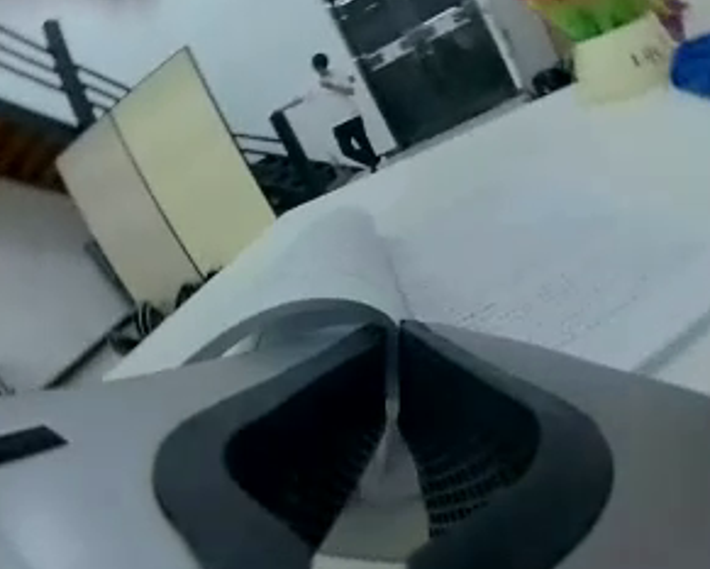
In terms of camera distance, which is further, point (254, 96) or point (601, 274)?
point (254, 96)

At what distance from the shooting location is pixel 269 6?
4356 millimetres

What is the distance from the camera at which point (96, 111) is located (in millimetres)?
3293

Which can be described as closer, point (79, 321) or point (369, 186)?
point (369, 186)

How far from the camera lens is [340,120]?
386.1 cm

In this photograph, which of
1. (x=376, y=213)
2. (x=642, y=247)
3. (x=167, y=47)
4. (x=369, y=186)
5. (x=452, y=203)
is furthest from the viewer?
(x=167, y=47)

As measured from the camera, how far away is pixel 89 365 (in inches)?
153.37

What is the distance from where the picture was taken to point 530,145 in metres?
0.362

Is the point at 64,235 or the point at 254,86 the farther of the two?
the point at 254,86

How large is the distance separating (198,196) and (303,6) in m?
3.760

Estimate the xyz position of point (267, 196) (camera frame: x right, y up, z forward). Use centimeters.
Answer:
(-61.3, 57.7, 247.5)

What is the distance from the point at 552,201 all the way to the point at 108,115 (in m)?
3.184

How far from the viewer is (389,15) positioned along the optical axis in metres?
4.184

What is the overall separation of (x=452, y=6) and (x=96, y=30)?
17.618ft

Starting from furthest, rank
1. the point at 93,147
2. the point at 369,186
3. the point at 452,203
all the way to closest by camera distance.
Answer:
the point at 93,147
the point at 369,186
the point at 452,203

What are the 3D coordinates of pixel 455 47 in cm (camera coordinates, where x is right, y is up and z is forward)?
(138.8, 322.3, 422.6)

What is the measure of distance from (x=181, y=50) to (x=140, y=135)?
29.50 inches

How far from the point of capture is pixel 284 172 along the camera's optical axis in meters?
4.735

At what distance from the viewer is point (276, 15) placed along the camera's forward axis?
4427 millimetres

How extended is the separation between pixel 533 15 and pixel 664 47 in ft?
13.550

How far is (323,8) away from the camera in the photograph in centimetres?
424.5

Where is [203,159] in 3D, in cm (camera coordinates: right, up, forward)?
(-107.7, 80.6, 239.6)

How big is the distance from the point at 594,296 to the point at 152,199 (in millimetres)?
3100
